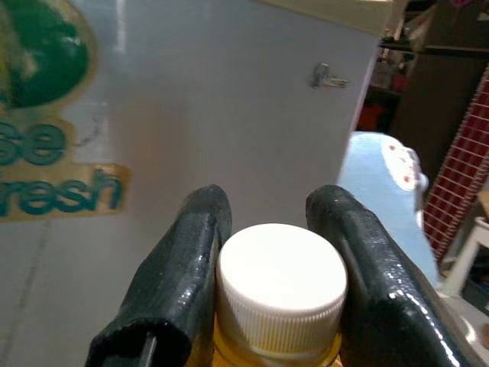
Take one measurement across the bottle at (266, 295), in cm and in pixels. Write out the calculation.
Actual size: about 2.6 cm
Endpoints: (216, 294), (344, 298)
Size in pixels = sqrt((344 - 216)^2 + (298 - 294)^2) = 128 px
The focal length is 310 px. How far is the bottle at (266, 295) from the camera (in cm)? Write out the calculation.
Depth = focal length * actual size / size in pixels = 310 * 2.6 / 128 = 6.3 cm
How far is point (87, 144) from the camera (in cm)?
22.5
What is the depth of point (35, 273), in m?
0.252
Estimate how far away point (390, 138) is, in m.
0.864
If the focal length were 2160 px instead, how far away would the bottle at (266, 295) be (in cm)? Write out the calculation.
Depth = focal length * actual size / size in pixels = 2160 * 2.6 / 128 = 43.9 cm
